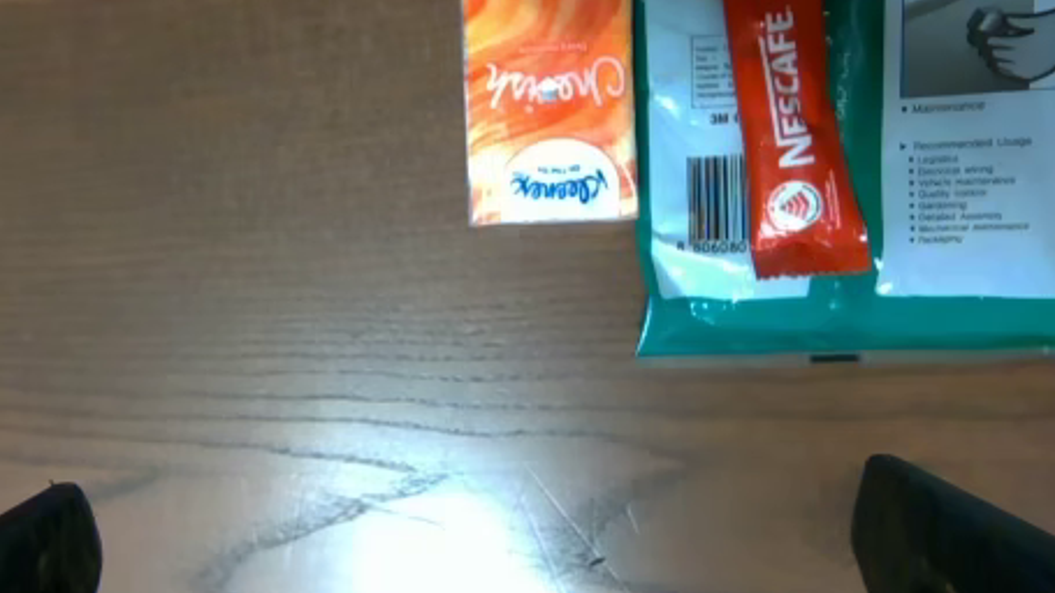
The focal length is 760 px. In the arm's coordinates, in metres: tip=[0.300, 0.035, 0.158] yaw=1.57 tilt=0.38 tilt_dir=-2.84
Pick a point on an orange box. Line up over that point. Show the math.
Orange box: at (548, 26)
Going straight down, the gripper lands at: (515, 331)
Gap right in the picture ~ 0.011 m
Gap up in the picture ~ 0.096 m
Picture right, in the arm's axes = (cos(yaw), sin(yaw)) = (cos(1.57), sin(1.57)) = (0.001, 1.000)
Picture up, in the arm's axes = (-sin(yaw), cos(yaw)) = (-1.000, 0.001)
Move = gap right * picture right + gap up * picture up = 0.011 * (0.001, 1.000) + 0.096 * (-1.000, 0.001) = (-0.096, 0.011) m
Goal = tip + move = (0.300, 0.035) + (-0.096, 0.011) = (0.204, 0.046) m
Length of the move = sqrt((-0.096)**2 + 0.011**2) = 0.097 m
Lined up to begin with (within 0.02 m)? 0.097 >= 0.02, so no
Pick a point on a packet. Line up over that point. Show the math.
Packet: at (805, 211)
Going straight down, the gripper lands at: (515, 331)
Gap right in the picture ~ 0.088 m
Gap up in the picture ~ 0.042 m
Picture right, in the arm's axes = (cos(yaw), sin(yaw)) = (cos(1.57), sin(1.57)) = (0.001, 1.000)
Picture up, in the arm's axes = (-sin(yaw), cos(yaw)) = (-1.000, 0.001)
Move = gap right * picture right + gap up * picture up = 0.088 * (0.001, 1.000) + 0.042 * (-1.000, 0.001) = (-0.042, 0.088) m
Goal = tip + move = (0.300, 0.035) + (-0.042, 0.088) = (0.258, 0.123) m
Length of the move = sqrt((-0.042)**2 + 0.088**2) = 0.098 m
Lined up to begin with (within 0.02 m)? 0.098 >= 0.02, so no
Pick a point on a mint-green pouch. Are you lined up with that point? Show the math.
Mint-green pouch: at (961, 1)
Going straight down, the gripper lands at: (515, 331)
Gap right in the picture ~ 0.129 m
Gap up in the picture ~ 0.103 m
Picture right, in the arm's axes = (cos(yaw), sin(yaw)) = (cos(1.57), sin(1.57)) = (0.001, 1.000)
Picture up, in the arm's axes = (-sin(yaw), cos(yaw)) = (-1.000, 0.001)
Move = gap right * picture right + gap up * picture up = 0.129 * (0.001, 1.000) + 0.103 * (-1.000, 0.001) = (-0.103, 0.129) m
Goal = tip + move = (0.300, 0.035) + (-0.103, 0.129) = (0.197, 0.164) m
Length of the move = sqrt((-0.103)**2 + 0.129**2) = 0.165 m
Lined up (within 0.02 m)? 0.165 >= 0.02, so no
